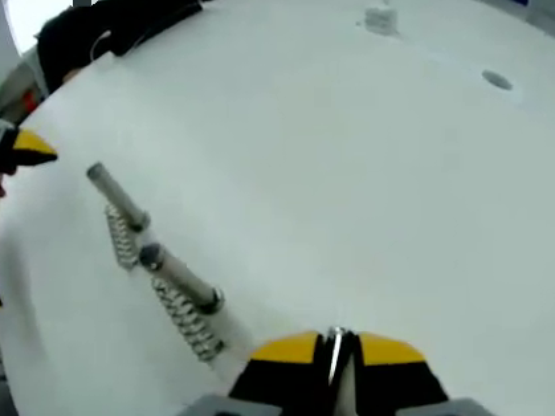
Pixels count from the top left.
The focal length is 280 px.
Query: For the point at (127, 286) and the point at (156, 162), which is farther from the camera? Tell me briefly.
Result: The point at (156, 162) is more distant.
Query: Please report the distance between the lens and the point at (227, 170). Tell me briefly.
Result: Depth: 191 mm.
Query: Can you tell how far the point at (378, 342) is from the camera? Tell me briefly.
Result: The camera is 94 mm from the point at (378, 342).
